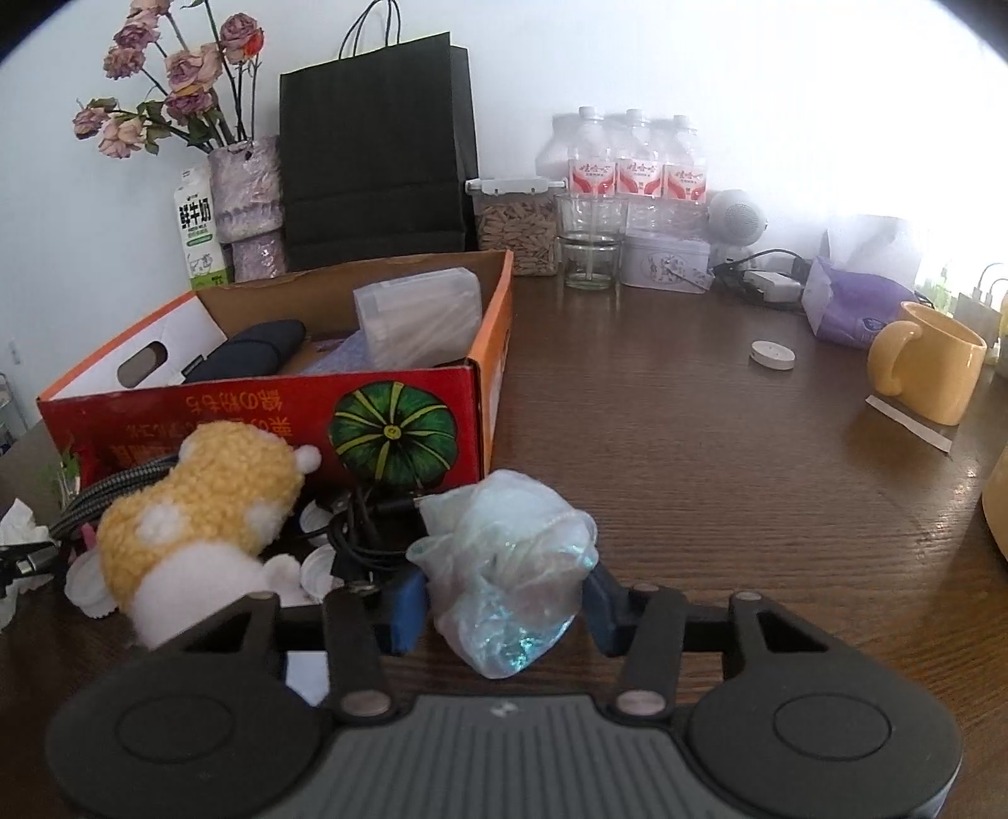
Roughly how far is the yellow-and-white plush toy @ (180,544) from the plastic bag @ (505,555) in the actual scene?
(1) 243mm
(2) 55mm
(3) 115mm
(4) 512mm
Answer:
(3) 115mm
Ignore everything else; how wide is the plastic bag @ (505,555)?
(1) 47mm
(2) 85mm
Answer:
(1) 47mm
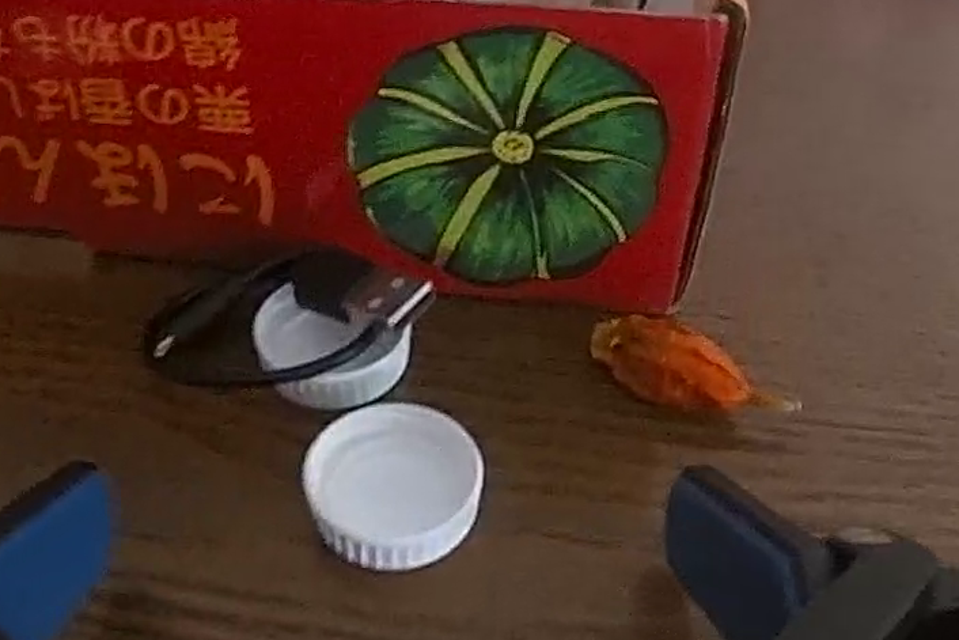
Roughly how far is the cardboard box @ (223,125) from the white cap @ (389,476) in the actual scene?
(1) 132mm
(2) 232mm
(3) 75mm
Answer:
(3) 75mm
Ignore everything else; how wide is the white cap @ (389,476)?
(1) 30mm
(2) 43mm
Answer:
(1) 30mm
